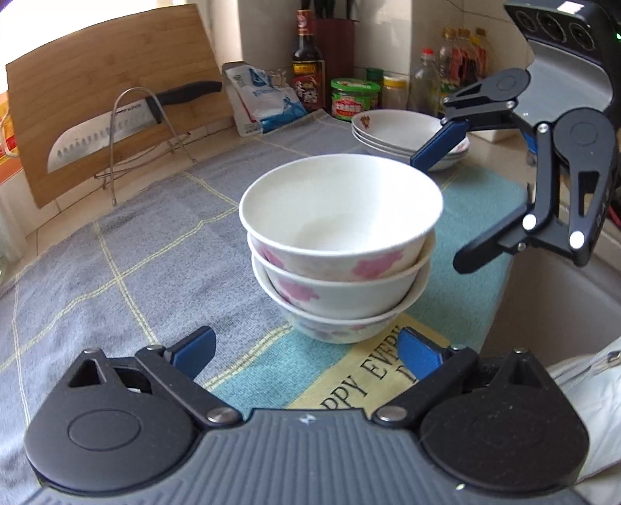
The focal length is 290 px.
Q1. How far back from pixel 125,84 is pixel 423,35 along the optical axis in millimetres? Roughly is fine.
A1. roughly 156 millimeters

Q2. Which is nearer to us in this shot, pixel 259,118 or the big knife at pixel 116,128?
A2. the big knife at pixel 116,128

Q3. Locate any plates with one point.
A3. 392,129

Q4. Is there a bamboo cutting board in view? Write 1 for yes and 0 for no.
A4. 1

